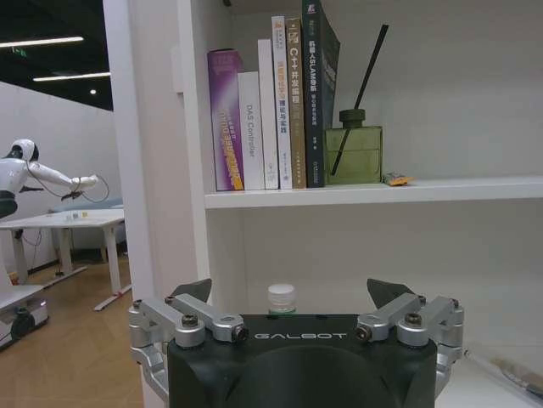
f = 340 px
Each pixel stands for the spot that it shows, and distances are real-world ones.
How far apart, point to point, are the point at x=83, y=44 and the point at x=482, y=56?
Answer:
About 627.0 cm.
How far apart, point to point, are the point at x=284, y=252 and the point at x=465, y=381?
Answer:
About 38.9 cm.
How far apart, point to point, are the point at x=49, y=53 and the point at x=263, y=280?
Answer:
About 622.9 cm.
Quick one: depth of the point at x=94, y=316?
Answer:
About 256.9 cm.
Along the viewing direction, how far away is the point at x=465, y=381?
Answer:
About 57.0 cm.
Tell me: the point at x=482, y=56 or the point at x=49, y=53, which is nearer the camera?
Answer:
The point at x=482, y=56.
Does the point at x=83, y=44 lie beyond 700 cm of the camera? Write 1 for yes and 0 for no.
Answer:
0
